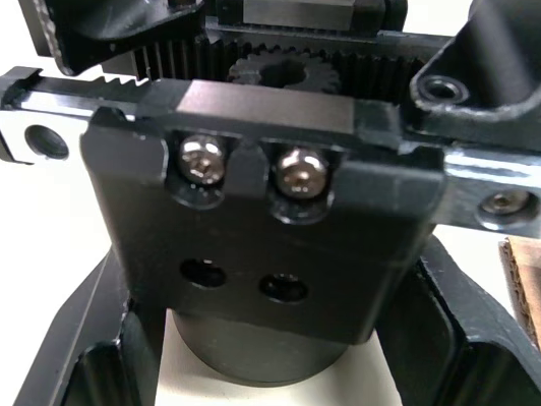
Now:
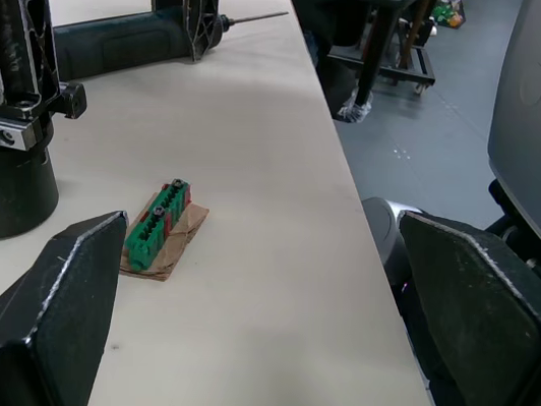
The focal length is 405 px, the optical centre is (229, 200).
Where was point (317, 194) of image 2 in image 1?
out of view
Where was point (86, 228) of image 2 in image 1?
on the gripper
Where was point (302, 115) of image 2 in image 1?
out of view
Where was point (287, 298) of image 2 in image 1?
out of view
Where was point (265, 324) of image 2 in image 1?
out of view
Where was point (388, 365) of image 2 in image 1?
out of view
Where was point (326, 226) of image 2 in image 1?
out of view
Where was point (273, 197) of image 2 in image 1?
out of view
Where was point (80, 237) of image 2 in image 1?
on the gripper
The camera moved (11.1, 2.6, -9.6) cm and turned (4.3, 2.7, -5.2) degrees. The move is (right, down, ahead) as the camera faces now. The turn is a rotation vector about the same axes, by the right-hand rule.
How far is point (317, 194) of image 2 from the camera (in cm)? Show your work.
Same point in image 1: out of view, so can't triangulate
Estimated depth ≈ 22.3 cm
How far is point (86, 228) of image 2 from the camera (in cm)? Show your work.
Same point in image 1: it moves with the camera, so can't triangulate
Estimated depth ≈ 8.2 cm
